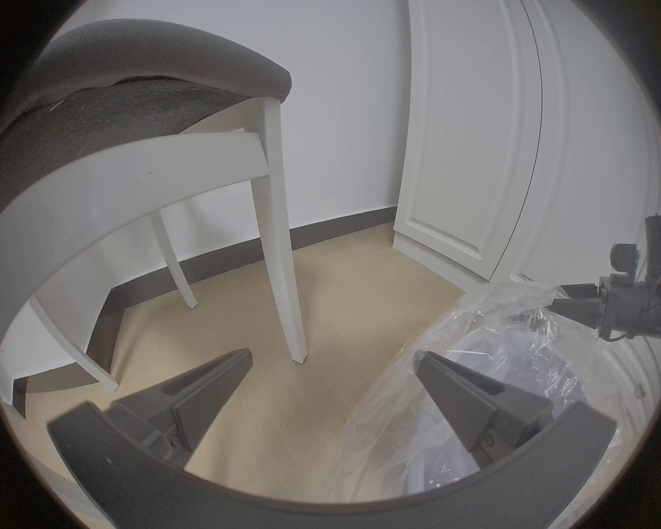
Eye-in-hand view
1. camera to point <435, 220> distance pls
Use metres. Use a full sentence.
The distance from the camera to point <435, 220> is 0.532 m.
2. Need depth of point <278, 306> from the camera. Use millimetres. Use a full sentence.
The depth of point <278, 306> is 244 mm.
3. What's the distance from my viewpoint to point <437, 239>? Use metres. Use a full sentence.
The range from the camera to point <437, 239> is 0.541 m.
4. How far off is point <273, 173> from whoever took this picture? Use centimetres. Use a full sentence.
Point <273, 173> is at a depth of 14.6 cm.
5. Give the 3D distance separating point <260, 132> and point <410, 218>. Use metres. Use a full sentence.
The actual distance between point <260, 132> and point <410, 218> is close to 0.609 m.
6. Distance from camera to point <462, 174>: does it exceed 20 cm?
Yes
